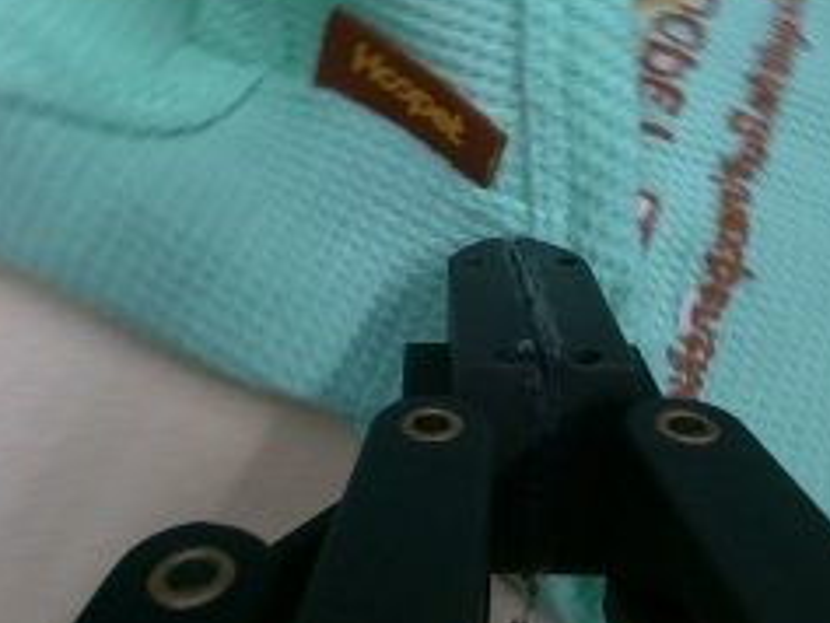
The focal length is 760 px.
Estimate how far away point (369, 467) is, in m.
0.066
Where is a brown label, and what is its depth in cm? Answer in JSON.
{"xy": [411, 96], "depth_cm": 10.4}
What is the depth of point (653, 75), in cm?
11.5
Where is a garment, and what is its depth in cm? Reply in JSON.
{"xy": [754, 187], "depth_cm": 11.1}
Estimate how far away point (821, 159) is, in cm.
11.7
